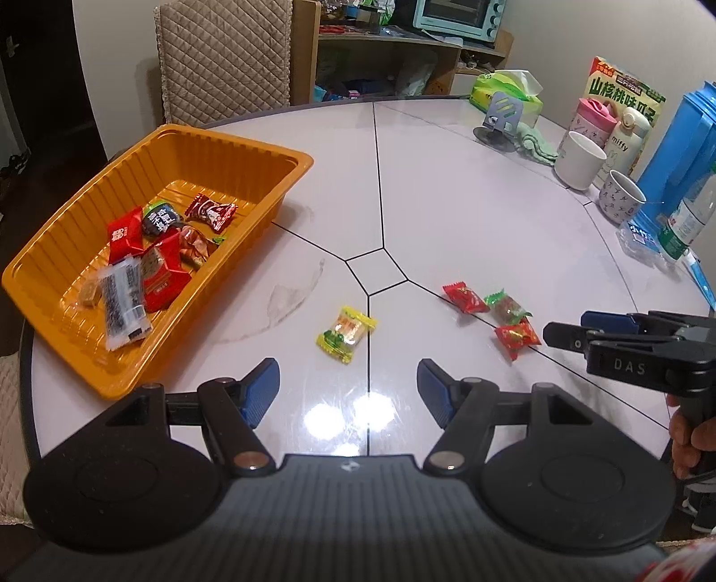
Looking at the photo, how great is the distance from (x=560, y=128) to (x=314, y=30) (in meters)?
0.73

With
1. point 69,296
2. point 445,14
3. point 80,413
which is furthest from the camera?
point 445,14

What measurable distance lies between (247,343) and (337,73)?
1.35m

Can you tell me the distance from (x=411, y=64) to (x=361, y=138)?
101.5 centimetres

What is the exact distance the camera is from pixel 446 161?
46.6cm

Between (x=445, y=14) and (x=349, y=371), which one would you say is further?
(x=445, y=14)

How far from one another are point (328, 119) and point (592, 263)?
465mm

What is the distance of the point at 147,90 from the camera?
93.9 cm

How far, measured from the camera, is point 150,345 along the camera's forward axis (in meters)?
0.17

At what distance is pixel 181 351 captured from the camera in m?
0.25

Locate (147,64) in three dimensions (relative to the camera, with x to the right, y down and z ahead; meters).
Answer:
(-0.740, -0.799, 0.855)

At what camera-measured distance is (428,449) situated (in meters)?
0.22

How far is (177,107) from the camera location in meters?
0.85

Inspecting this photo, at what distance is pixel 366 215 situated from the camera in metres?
0.37

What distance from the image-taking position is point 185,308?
194mm

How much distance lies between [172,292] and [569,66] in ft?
4.73

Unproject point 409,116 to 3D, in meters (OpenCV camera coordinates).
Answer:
(0.110, -0.305, 0.551)

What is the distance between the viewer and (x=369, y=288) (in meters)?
0.31

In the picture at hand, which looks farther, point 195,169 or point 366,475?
point 195,169

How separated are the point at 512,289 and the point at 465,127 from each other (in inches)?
15.11

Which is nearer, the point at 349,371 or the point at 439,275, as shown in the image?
the point at 349,371

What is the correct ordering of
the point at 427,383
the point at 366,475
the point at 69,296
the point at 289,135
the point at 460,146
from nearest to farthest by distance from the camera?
1. the point at 366,475
2. the point at 427,383
3. the point at 69,296
4. the point at 289,135
5. the point at 460,146

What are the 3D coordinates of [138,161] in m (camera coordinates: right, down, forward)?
(-0.242, -0.139, 0.309)
